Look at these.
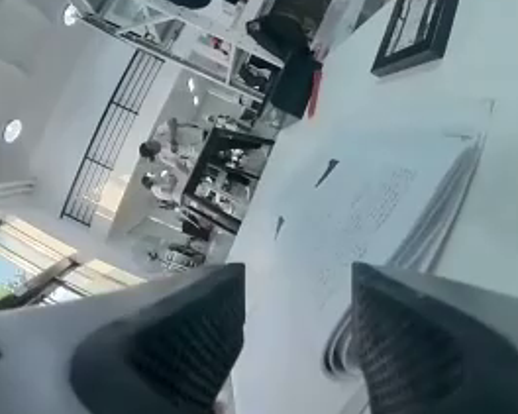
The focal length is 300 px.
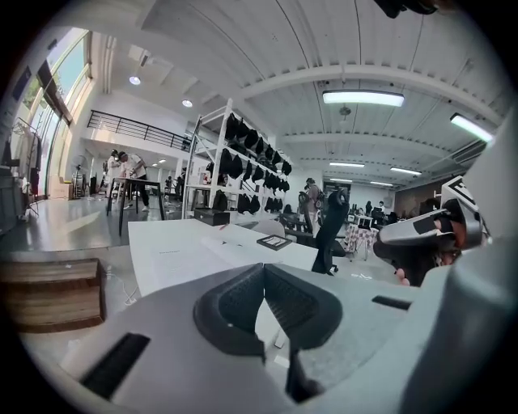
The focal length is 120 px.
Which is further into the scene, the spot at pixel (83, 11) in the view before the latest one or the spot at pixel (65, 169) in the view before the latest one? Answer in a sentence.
The spot at pixel (65, 169) in the view before the latest one is the farther one.

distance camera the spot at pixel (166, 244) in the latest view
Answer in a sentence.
The spot at pixel (166, 244) in the latest view sits about 0.35 meters away.

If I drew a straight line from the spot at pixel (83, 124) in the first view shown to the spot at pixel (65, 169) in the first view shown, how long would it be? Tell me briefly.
Just about 0.91 meters.

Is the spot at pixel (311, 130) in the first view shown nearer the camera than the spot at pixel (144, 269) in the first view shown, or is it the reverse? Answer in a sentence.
That would be the spot at pixel (311, 130) in the first view shown.

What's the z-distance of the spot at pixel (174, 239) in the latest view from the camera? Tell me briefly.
0.41 meters.

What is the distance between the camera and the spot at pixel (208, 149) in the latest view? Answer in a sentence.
The spot at pixel (208, 149) in the latest view sits about 1.21 meters away.

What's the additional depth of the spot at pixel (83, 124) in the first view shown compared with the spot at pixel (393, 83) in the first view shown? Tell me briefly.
4.93 meters farther.

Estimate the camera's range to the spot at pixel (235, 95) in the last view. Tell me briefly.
Roughly 1.68 meters from the viewpoint.

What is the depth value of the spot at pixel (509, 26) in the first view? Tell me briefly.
It's 0.12 meters away.

